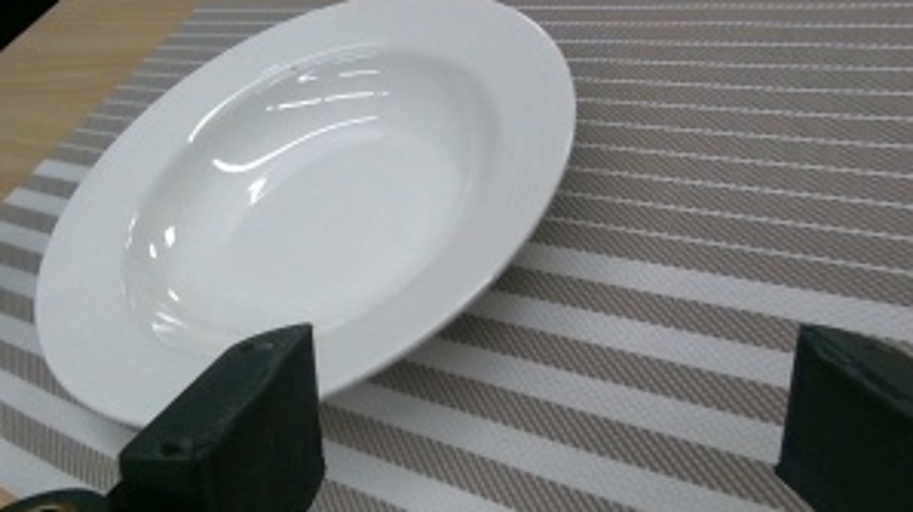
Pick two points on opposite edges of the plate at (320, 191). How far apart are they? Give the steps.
True span ≈ 20.2 cm
Opposite edges: (55, 374), (552, 43)
Apparent span = √((552 − 55)² + (374 − 43)²) = 597 px
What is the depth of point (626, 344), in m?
0.204
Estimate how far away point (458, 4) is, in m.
0.269
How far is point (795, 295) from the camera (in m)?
0.197
